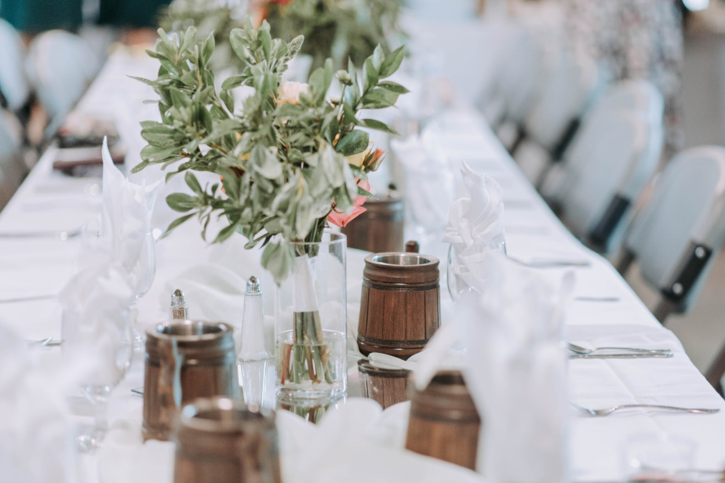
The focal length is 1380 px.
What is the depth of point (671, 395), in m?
1.700
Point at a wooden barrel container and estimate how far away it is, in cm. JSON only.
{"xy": [224, 470], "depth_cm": 122.8}
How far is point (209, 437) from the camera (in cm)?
122.2
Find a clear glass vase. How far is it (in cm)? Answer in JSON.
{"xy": [314, 324], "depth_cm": 158.8}
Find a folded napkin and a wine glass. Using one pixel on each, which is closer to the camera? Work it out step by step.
Folded napkin: pixel (519, 386), depth ~ 119.0 cm
Wine glass: pixel (140, 279), depth ~ 171.3 cm
Compare the depths: 119.0 < 171.3
Closer to the camera: folded napkin
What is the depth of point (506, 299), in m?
1.288
